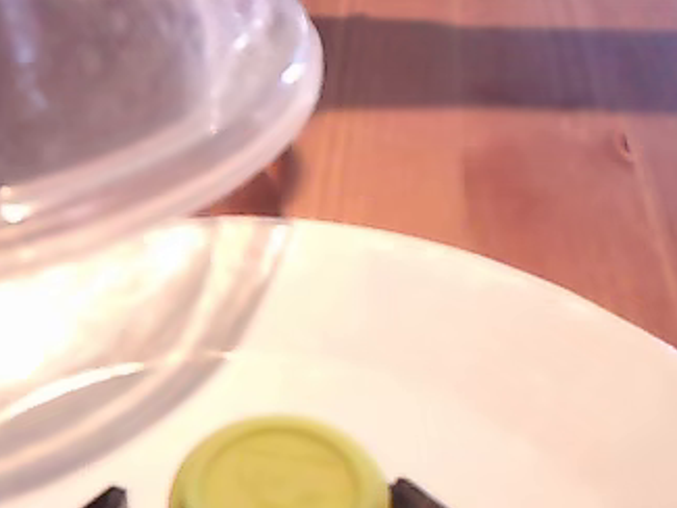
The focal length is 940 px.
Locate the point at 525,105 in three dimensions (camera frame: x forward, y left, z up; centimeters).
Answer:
(30.3, -5.7, 4.6)

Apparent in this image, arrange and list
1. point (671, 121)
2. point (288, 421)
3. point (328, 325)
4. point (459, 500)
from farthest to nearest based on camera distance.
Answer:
point (671, 121)
point (328, 325)
point (459, 500)
point (288, 421)

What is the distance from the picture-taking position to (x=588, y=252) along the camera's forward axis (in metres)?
0.247

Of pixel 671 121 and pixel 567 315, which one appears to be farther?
pixel 671 121

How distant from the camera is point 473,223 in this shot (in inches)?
9.96

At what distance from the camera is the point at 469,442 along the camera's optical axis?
182 millimetres

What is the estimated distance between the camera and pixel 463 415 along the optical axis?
18.7 centimetres

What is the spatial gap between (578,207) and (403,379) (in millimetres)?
94

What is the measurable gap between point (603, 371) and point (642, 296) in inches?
1.94

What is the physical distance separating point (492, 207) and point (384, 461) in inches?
4.00

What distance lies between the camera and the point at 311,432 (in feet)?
0.466

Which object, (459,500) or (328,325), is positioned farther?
(328,325)

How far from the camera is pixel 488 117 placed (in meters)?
0.296

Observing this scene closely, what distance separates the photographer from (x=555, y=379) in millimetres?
192

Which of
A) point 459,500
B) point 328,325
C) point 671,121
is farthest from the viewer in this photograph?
point 671,121

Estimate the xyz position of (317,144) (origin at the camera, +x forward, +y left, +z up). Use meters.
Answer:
(0.277, 0.006, 0.032)

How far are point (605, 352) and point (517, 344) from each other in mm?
17

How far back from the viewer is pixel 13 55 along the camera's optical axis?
6.42 inches

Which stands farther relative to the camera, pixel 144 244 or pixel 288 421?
pixel 144 244

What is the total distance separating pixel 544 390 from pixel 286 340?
0.053 meters

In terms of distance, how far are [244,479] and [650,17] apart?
0.280 metres

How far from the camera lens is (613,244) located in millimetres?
251

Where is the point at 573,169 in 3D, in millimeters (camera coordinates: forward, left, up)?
(276, -65, 23)
